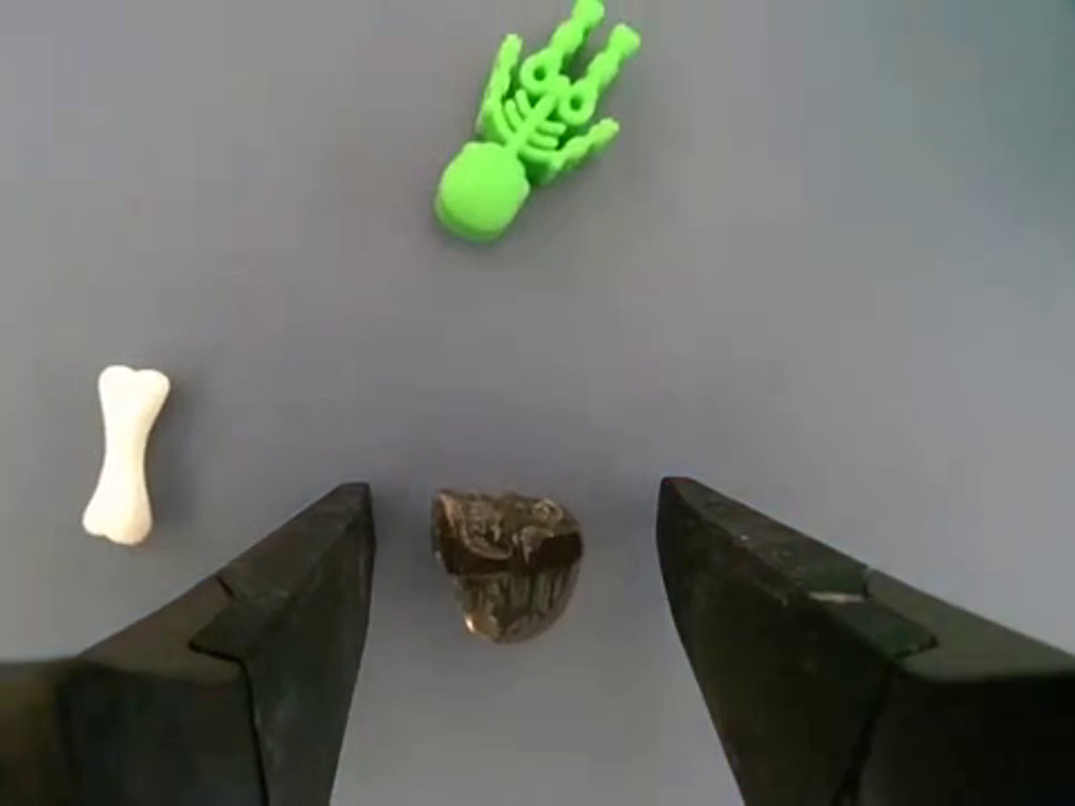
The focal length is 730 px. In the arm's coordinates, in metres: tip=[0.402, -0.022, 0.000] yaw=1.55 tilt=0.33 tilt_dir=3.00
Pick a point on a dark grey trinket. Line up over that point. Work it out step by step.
Dark grey trinket: at (509, 558)
Going straight down, the gripper lands at: (511, 526)
Error right in the picture ≈ -0.002 m
Error up in the picture ≈ -0.002 m
Picture right, in the arm's axes = (cos(yaw), sin(yaw)) = (cos(1.55), sin(1.55)) = (0.021, 1.000)
Picture up, in the arm's axes = (-sin(yaw), cos(yaw)) = (-1.000, 0.021)
Move = error right × picture right + error up × picture up = -0.002 × (0.021, 1.000) + (-0.002) × (-1.000, 0.021) = (0.002, -0.002) m
Goal = tip + move = (0.402, -0.022) + (0.002, -0.002) = (0.404, -0.024) m
Length of the move = √(0.002² + (-0.002)²) = 0.003 m
Lined up to begin with (within 0.02 m)? 0.003 < 0.02, so yes
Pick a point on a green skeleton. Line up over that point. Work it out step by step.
Green skeleton: at (538, 124)
Going straight down, the gripper lands at: (511, 526)
Error right in the picture ≈ 0.001 m
Error up in the picture ≈ 0.056 m
Picture right, in the arm's axes = (cos(yaw), sin(yaw)) = (cos(1.55), sin(1.55)) = (0.021, 1.000)
Picture up, in the arm's axes = (-sin(yaw), cos(yaw)) = (-1.000, 0.021)
Move = error right × picture right + error up × picture up = 0.001 × (0.021, 1.000) + 0.056 × (-1.000, 0.021) = (-0.056, 0.002) m
Goal = tip + move = (0.402, -0.022) + (-0.056, 0.002) = (0.346, -0.020) m
Length of the move = √((-0.056)² + 0.002²) = 0.056 m
Lined up to begin with (within 0.02 m)? 0.056 ≥ 0.02, so no
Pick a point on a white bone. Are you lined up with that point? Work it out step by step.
White bone: at (124, 455)
Going straight down, the gripper lands at: (511, 526)
Error right in the picture ≈ -0.056 m
Error up in the picture ≈ 0.011 m
Picture right, in the arm's axes = (cos(yaw), sin(yaw)) = (cos(1.55), sin(1.55)) = (0.021, 1.000)
Picture up, in the arm's axes = (-sin(yaw), cos(yaw)) = (-1.000, 0.021)
Move = error right × picture right + error up × picture up = -0.056 × (0.021, 1.000) + 0.011 × (-1.000, 0.021) = (-0.012, -0.056) m
Goal = tip + move = (0.402, -0.022) + (-0.012, -0.056) = (0.390, -0.078) m
Length of the move = √((-0.012)² + (-0.056)²) = 0.057 m
Lined up (within 0.02 m)? 0.057 ≥ 0.02, so no
